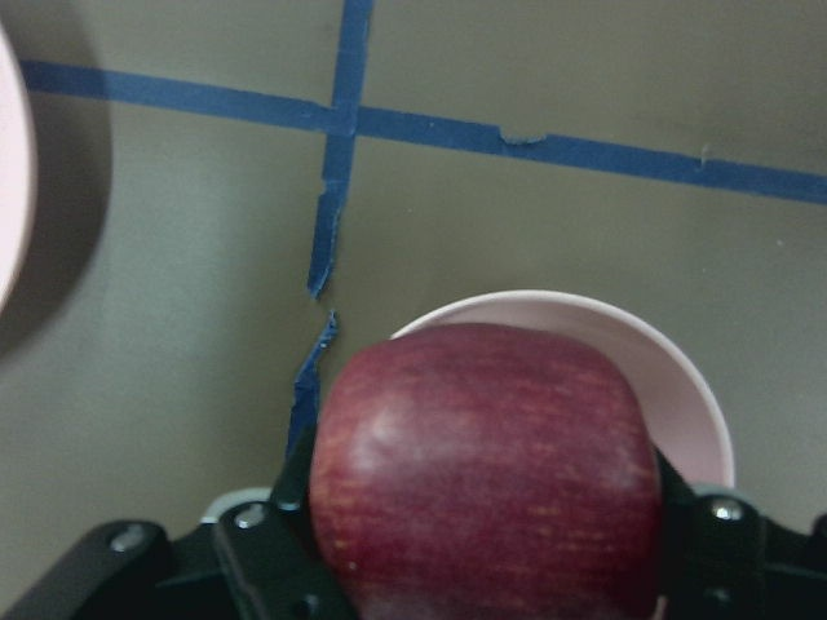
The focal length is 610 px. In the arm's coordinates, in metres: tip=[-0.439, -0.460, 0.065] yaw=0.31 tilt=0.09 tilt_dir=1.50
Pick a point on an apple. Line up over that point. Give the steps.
Apple: at (485, 466)
Where the gripper would land: (467, 454)
Offset right in the image ≈ 0.000 m
Offset up in the image ≈ 0.014 m
Image right, in the arm's axes = (cos(yaw), sin(yaw)) = (cos(0.31), sin(0.31)) = (0.952, 0.305)
Image up, in the arm's axes = (-sin(yaw), cos(yaw)) = (-0.305, 0.952)
Move = offset right × image right + offset up × image up = 0.000 × (0.952, 0.305) + 0.014 × (-0.305, 0.952) = (-0.004, 0.013) m
New position = tip + move = (-0.439, -0.460) + (-0.004, 0.013) = (-0.443, -0.447) m
Length of the move = √((-0.004)² + 0.013²) = 0.014 m
Already lined up (within 0.02 m)? 0.014 < 0.02, so yes
